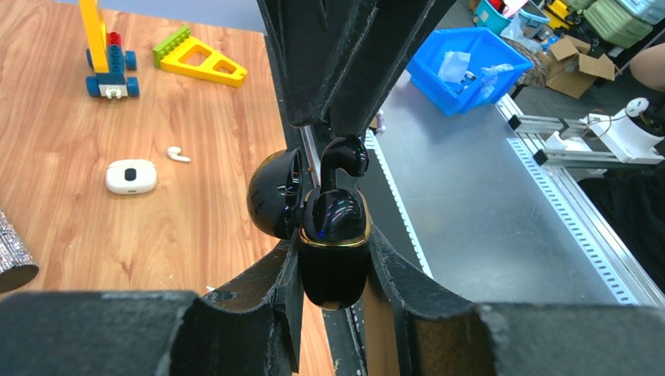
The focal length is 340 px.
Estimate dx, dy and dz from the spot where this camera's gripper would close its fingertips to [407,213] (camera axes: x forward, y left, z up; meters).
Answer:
(0.375, -0.108, -0.017)

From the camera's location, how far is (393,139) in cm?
62.4

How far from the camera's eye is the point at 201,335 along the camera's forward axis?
3.6 centimetres

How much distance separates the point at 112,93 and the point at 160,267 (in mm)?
269

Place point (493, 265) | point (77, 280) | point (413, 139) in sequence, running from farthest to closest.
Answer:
point (413, 139)
point (493, 265)
point (77, 280)

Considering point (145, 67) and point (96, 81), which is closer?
point (96, 81)

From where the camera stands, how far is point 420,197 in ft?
1.83

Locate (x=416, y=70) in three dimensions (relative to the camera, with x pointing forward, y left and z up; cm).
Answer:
(72.7, -16.8, 26.1)

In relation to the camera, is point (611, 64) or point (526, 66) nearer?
point (526, 66)

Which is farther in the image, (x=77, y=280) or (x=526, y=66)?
(x=526, y=66)

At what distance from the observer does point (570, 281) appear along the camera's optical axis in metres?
0.55

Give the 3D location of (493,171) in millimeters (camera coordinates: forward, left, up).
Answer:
(659, -302, 38)

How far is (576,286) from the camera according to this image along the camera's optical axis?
543mm

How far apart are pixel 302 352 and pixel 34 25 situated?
63.3 centimetres

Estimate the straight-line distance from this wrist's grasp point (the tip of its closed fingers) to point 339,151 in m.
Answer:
0.04

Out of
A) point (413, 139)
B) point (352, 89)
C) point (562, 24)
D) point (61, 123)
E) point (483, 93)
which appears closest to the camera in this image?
point (352, 89)

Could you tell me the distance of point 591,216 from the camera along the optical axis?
0.68 meters

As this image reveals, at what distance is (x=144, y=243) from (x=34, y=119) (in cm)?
23.2

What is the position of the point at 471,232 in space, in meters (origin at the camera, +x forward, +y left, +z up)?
(0.544, -0.214, -0.066)

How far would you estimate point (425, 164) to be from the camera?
1.995 ft

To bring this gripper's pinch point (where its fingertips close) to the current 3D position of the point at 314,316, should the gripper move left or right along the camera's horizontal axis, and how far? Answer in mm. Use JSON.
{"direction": "left", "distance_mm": 27}

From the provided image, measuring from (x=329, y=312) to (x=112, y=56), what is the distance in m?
0.45

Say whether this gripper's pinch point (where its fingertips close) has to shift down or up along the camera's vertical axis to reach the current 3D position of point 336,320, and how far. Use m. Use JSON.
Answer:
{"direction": "down", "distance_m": 0.136}

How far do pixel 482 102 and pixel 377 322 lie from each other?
2.585 feet

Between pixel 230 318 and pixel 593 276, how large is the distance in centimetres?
70.2

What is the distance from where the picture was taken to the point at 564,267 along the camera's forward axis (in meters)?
0.56

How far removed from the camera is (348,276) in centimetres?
10.1
